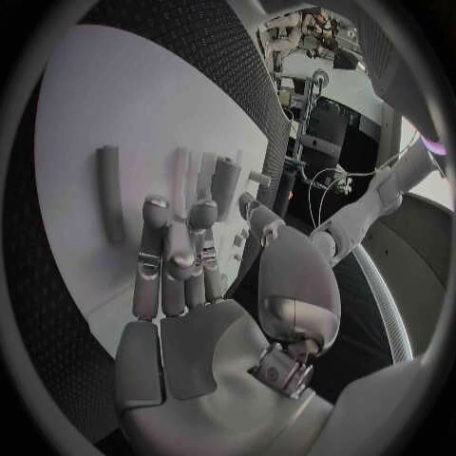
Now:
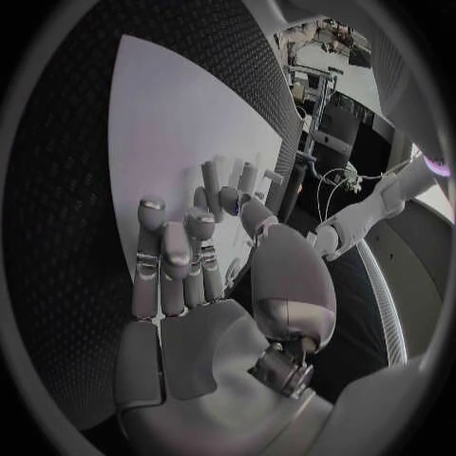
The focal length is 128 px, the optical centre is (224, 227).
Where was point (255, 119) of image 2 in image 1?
[234, 111]
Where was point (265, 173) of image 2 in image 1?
[250, 174]
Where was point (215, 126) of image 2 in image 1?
[179, 113]
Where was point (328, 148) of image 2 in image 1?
[316, 151]
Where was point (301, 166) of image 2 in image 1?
[290, 172]
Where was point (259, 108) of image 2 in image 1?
[240, 101]
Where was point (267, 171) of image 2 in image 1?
[253, 173]
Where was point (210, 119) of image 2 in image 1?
[172, 104]
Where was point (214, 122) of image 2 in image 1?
[178, 108]
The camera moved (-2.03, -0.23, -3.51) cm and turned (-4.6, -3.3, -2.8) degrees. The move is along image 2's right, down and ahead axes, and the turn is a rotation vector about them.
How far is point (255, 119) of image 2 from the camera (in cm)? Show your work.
Same point in image 1: (234, 111)
Lens distortion: too large to triangulate
Depth by eye ≈ 18.0 cm
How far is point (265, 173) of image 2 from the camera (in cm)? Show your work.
Same point in image 1: (250, 174)
Lens distortion: too large to triangulate
Depth by eye ≈ 27.7 cm
